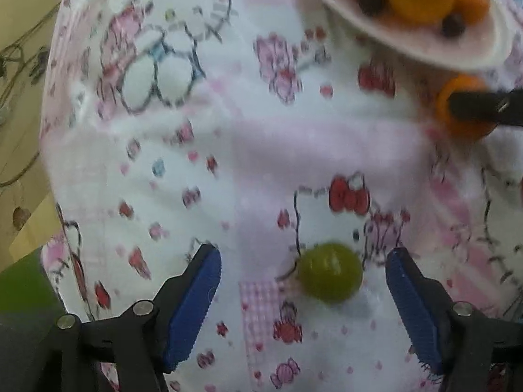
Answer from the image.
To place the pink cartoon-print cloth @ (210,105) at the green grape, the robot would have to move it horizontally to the right in the image.
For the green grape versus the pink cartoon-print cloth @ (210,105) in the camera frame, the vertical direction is down.
